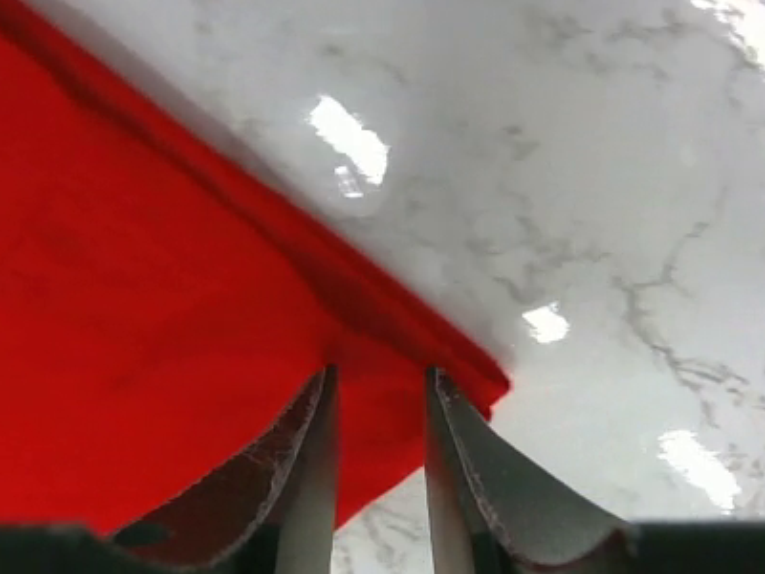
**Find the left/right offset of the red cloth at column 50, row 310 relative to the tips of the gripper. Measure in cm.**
About 7.3 cm left, I think.

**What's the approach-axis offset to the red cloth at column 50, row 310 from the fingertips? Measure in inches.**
0.9 in ahead.

